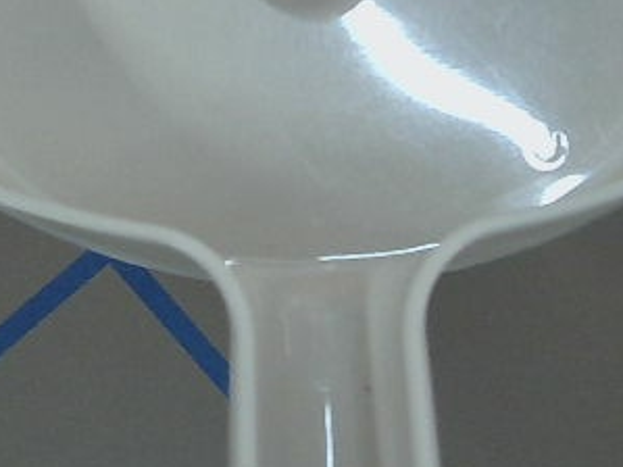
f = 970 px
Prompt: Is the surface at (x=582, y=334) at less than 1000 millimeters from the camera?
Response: Yes

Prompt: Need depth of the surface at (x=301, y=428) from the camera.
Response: Maybe 14.7 centimeters.

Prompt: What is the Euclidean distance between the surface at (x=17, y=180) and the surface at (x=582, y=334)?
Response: Roughly 29.0 centimeters.

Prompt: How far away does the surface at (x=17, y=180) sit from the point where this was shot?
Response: Its depth is about 20.4 centimeters.

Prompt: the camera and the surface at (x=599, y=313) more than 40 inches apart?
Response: No

